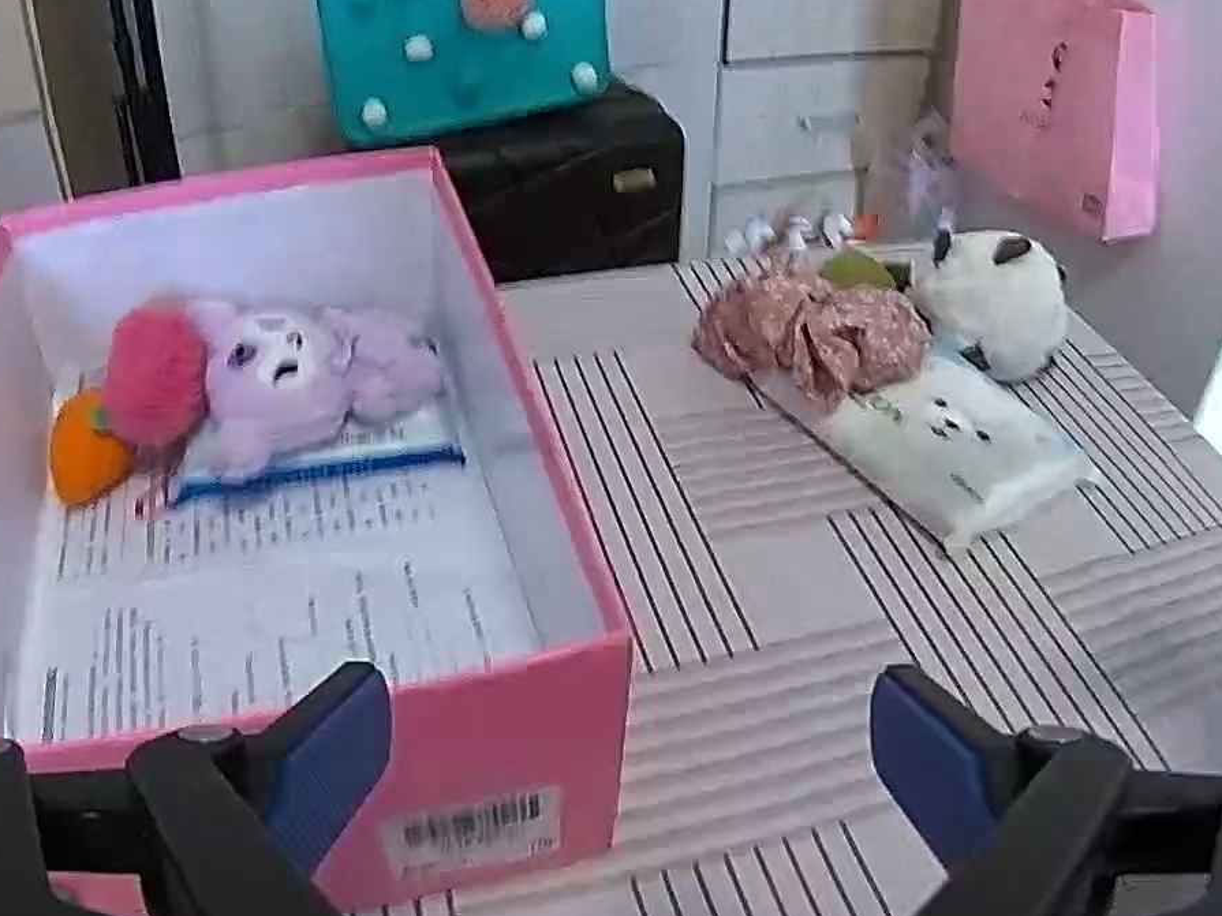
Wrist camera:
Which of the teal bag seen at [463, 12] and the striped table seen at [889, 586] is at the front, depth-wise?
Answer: The striped table.
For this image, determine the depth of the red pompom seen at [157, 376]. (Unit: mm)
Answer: Approximately 381 mm.
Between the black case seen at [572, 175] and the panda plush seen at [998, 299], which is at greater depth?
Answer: The black case.
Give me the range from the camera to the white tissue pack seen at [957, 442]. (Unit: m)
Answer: Approximately 0.431 m.
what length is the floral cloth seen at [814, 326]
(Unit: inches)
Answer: Approximately 4.1 in.
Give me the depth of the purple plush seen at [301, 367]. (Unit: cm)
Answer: Approximately 40.4 cm.
